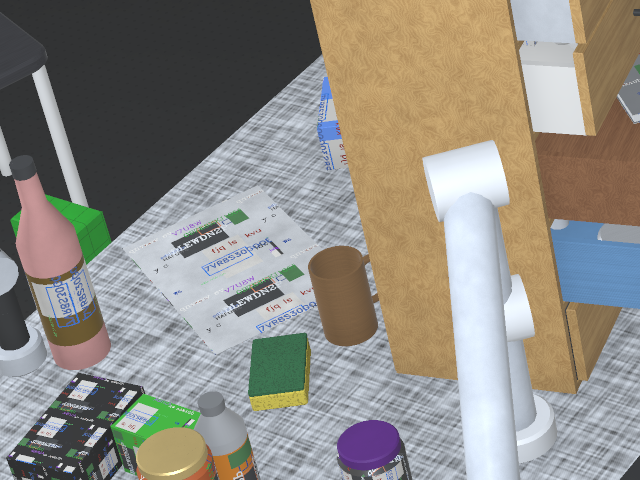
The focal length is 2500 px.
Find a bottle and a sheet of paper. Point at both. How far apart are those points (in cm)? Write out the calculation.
Bottle: pixel (226, 438), depth ~ 285.8 cm
Sheet of paper: pixel (231, 268), depth ~ 330.1 cm
Difference in the image plane ~ 19.0 cm
Depth difference = 330.1 - 285.8 = 44.3 cm
Distance = sqrt(difference in the image plane**2 + depth difference**2) = sqrt(19.0**2 + 44.3**2) = 48.2 cm
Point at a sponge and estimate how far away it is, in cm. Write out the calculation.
Location: (279, 372)
Edge pixels: (250, 372), (309, 372)
Apparent size = 309 - 250 = 59 px
Real size ~ 7.3 cm
Distance from the camera = focal length * real size / apparent size = 2500 * 7.3 / 59 = 309.3 cm
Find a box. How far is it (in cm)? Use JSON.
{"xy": [76, 433], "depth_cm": 298.7}
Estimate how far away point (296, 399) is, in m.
3.039
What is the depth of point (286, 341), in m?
3.105
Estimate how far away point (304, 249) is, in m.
3.303
